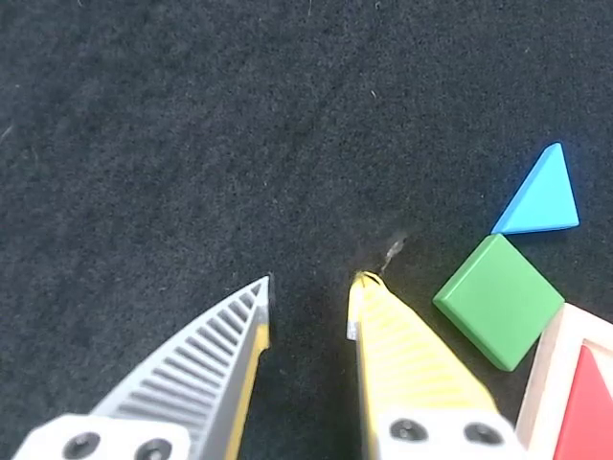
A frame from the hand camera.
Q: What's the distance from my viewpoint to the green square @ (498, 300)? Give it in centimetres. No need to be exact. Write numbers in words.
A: fifteen centimetres
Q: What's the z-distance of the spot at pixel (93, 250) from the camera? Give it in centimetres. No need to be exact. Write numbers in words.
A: fourteen centimetres
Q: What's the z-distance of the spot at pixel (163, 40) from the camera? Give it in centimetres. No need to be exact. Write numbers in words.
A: sixteen centimetres
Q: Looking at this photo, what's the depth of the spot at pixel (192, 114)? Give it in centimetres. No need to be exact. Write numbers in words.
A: fifteen centimetres
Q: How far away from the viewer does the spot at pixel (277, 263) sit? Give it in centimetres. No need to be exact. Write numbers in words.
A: fifteen centimetres
